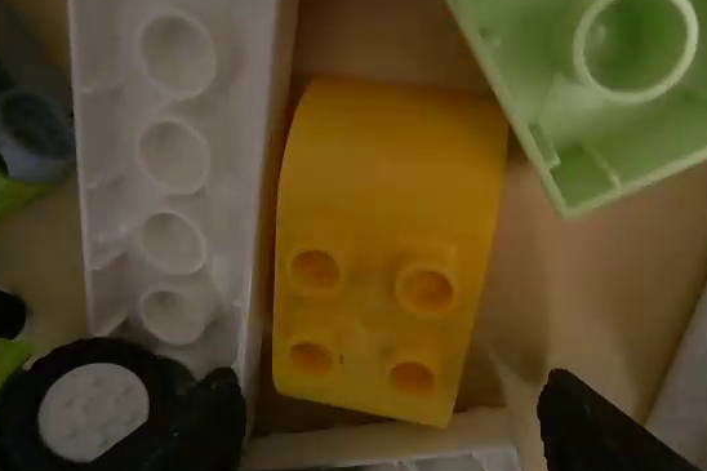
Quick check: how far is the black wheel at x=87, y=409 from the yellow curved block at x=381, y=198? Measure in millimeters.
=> Straight line: 62 mm.
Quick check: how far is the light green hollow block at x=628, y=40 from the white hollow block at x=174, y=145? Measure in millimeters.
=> Straight line: 69 mm.
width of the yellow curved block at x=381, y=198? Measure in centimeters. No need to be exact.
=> The yellow curved block at x=381, y=198: about 3 cm.
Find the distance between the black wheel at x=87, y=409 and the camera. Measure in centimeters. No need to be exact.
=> Depth: 8 cm.
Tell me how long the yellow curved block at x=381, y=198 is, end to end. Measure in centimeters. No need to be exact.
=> I make the yellow curved block at x=381, y=198 about 5 cm.
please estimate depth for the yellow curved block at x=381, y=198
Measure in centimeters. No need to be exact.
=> Estimated at 7 cm.
